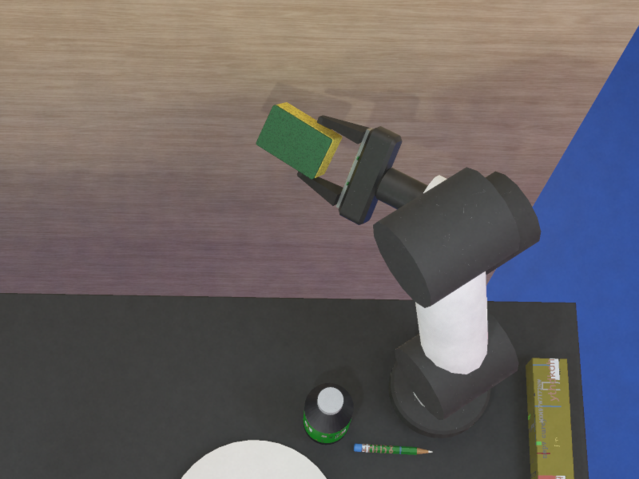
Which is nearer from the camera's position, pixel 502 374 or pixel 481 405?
pixel 502 374

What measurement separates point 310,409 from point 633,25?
0.58 metres

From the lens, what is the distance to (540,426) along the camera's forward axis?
137.0 cm

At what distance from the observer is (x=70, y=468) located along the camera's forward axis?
4.513 feet

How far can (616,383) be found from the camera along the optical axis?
90.41 inches

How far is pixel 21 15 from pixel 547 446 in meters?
0.81

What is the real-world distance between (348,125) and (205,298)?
0.32 m

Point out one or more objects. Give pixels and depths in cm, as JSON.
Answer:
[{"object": "pencil", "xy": [389, 449], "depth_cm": 138.7}]

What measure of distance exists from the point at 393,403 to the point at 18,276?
41.04 inches

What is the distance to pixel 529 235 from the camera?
4.083 ft

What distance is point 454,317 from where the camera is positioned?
1122 millimetres

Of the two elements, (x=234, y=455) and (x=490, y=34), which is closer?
(x=490, y=34)

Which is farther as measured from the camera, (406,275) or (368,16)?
(368,16)

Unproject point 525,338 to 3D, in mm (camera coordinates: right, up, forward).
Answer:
(272, -132, 1451)

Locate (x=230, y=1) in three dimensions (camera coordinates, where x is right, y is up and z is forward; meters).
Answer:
(-0.099, 0.265, 1.217)

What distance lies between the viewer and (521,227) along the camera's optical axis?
4.045 feet

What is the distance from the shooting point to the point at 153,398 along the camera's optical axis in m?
1.41

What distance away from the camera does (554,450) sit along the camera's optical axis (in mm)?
1360
